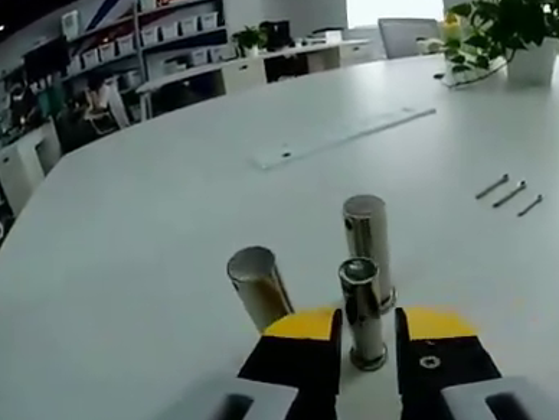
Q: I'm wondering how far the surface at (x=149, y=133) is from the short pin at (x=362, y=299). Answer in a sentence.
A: The direct distance between the short pin at (x=362, y=299) and the surface at (x=149, y=133) works out to 0.664 m.
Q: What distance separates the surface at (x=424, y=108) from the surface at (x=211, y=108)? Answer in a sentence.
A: The surface at (x=211, y=108) lies at a distance from the surface at (x=424, y=108) of about 0.507 m.
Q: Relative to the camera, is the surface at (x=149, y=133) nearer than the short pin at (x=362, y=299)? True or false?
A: false
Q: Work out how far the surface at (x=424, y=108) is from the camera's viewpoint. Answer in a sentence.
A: Seen from the camera, the surface at (x=424, y=108) lies at a depth of 0.434 m.
